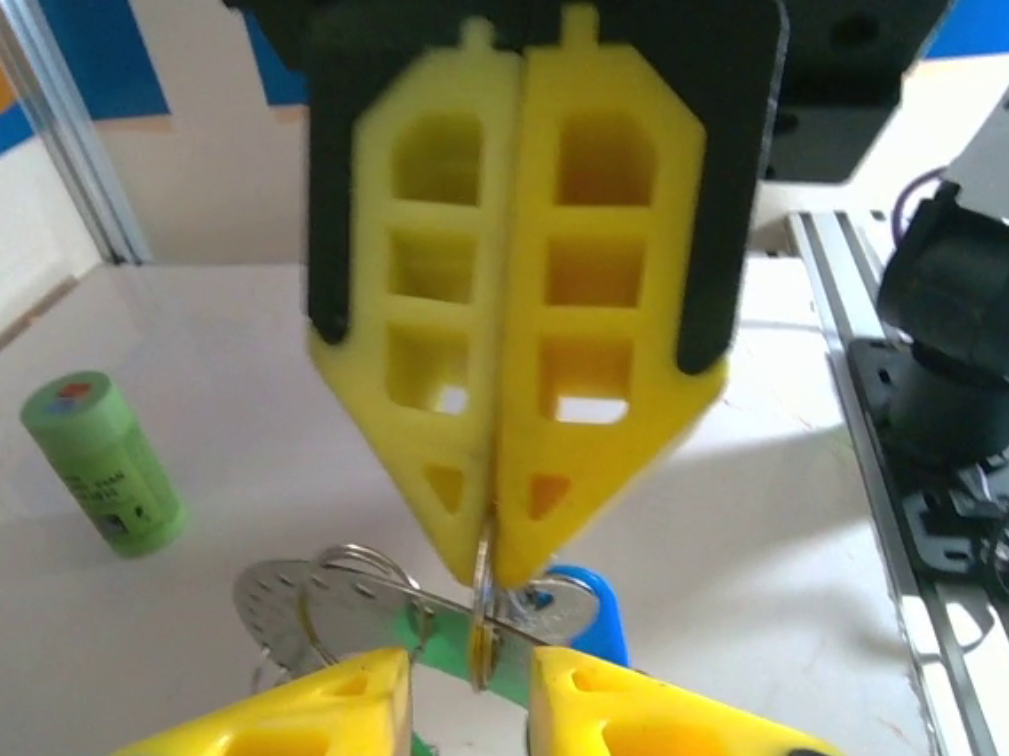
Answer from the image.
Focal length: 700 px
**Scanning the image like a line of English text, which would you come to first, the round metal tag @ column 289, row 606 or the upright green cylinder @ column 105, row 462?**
the upright green cylinder

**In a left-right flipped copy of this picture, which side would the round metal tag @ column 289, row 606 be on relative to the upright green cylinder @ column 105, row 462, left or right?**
left

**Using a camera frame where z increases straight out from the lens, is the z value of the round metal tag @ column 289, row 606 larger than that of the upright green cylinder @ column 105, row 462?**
no

